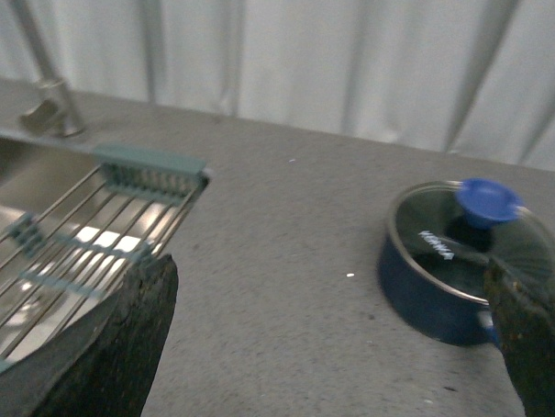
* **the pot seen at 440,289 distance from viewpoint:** 32.3 cm
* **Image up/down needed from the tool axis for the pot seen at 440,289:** down
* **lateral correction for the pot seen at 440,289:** 12.1 cm to the right
